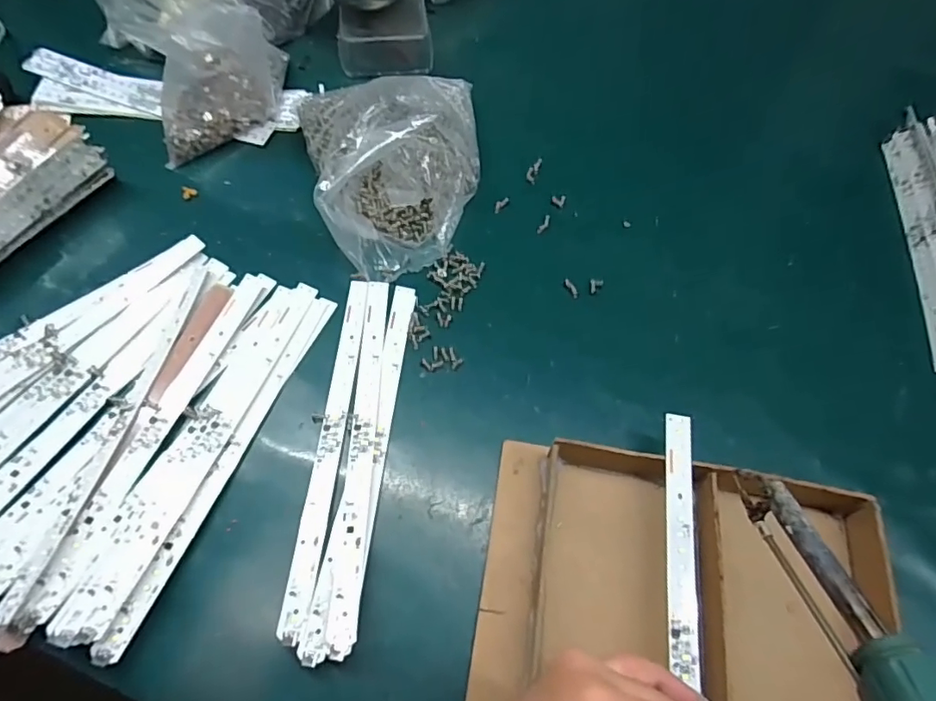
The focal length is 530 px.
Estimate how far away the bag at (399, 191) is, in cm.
49.6
